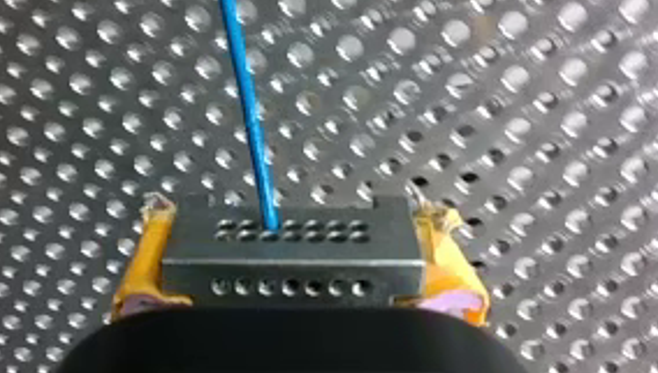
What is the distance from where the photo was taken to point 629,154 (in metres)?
0.27

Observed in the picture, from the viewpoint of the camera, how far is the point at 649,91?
10.05 inches

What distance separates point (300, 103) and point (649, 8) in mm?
129

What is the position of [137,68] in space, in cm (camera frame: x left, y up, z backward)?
(8.2, 5.0, -29.6)

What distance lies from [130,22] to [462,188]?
0.15 meters

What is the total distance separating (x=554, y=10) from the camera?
0.825 ft

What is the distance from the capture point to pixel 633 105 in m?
0.26

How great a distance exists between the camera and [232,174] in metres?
0.30

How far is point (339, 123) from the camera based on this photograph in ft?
0.93

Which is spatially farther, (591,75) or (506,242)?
(506,242)

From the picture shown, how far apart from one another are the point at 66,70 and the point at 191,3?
68 mm

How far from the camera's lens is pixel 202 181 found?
1.012ft

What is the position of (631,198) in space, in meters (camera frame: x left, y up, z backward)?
(-0.114, -0.005, -0.271)

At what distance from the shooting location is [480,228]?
0.953ft

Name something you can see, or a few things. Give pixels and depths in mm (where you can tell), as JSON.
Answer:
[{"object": "perforated table", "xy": [612, 79], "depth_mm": 256}, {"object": "blue cable", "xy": [242, 56]}, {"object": "connector", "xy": [286, 237]}]

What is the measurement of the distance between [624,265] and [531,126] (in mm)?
69

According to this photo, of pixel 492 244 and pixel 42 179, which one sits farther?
pixel 42 179

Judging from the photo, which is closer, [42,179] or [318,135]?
[318,135]
